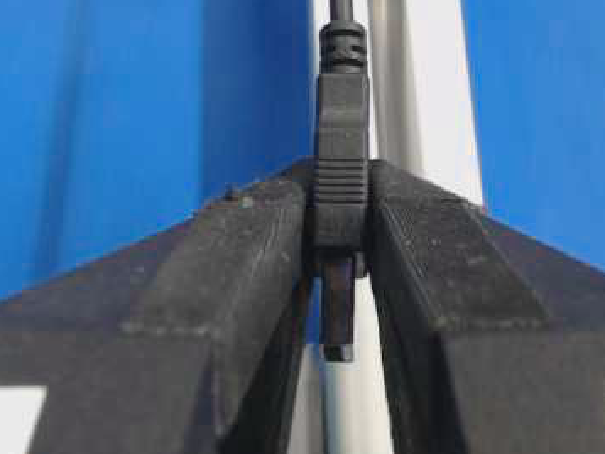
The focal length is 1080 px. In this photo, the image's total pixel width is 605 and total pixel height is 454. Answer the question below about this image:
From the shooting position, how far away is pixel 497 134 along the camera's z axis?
22.5 centimetres

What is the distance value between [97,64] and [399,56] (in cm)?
6.8

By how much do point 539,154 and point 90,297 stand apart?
15.4 cm

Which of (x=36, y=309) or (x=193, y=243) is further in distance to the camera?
(x=193, y=243)

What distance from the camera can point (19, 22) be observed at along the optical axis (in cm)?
23.0

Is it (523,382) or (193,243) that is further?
(193,243)

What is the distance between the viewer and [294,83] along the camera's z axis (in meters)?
0.23

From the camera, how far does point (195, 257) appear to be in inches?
3.90

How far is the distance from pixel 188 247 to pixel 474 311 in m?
0.03

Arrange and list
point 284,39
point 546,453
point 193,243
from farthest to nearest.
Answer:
point 284,39 → point 193,243 → point 546,453

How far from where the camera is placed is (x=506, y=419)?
0.07m

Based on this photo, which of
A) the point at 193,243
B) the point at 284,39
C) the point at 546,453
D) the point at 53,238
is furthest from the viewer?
the point at 284,39

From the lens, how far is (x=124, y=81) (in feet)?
0.74

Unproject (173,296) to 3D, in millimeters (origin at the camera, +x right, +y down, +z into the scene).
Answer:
(-10, 6, 87)

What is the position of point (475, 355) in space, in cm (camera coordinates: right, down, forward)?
(1.2, 0.9, 7.3)

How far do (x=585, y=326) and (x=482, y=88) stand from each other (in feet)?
0.52

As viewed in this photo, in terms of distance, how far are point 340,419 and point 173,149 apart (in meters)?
0.07

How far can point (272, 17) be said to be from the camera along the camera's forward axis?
234 mm

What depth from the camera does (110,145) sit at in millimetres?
219

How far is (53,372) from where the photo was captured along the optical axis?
73 millimetres

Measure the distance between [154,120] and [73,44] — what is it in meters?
0.03

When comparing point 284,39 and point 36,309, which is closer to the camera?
point 36,309

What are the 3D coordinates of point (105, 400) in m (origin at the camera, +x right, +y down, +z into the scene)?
(-0.013, 0.011, 0.070)
